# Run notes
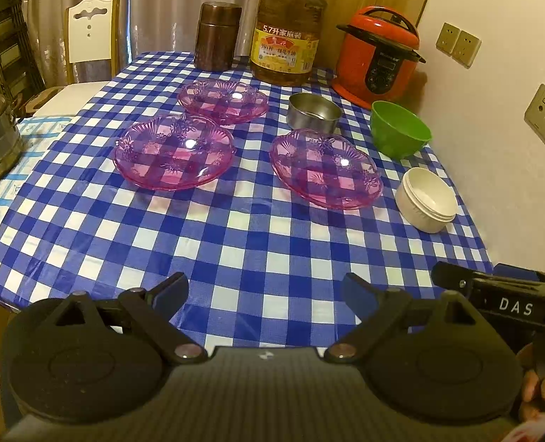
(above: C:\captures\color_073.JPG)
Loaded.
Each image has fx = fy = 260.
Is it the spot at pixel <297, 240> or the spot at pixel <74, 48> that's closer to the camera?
The spot at pixel <297, 240>

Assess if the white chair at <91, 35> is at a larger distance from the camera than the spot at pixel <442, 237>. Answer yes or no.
Yes

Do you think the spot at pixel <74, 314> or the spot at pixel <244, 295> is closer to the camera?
The spot at pixel <74, 314>

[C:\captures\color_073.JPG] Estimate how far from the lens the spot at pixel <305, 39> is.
0.515 m

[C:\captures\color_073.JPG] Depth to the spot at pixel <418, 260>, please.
0.352 m

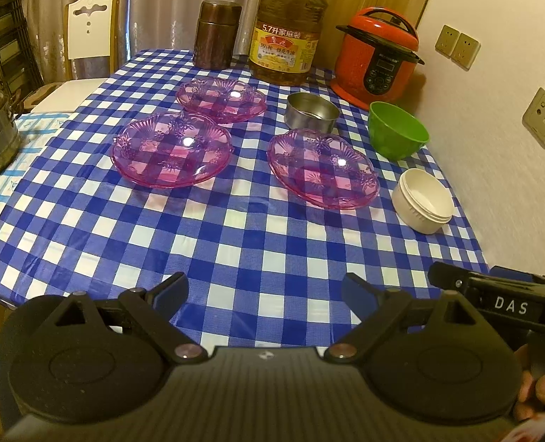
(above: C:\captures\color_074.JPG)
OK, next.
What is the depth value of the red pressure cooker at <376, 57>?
0.509 m

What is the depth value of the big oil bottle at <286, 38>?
0.508 m

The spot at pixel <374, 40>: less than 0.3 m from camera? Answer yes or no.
No

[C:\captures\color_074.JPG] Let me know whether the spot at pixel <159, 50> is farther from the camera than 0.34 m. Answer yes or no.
Yes

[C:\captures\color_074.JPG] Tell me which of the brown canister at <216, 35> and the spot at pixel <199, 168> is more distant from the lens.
The brown canister at <216, 35>

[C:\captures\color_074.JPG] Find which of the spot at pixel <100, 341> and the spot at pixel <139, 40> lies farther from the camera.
The spot at pixel <139, 40>

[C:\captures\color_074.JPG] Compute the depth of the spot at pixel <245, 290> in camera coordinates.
0.282 m

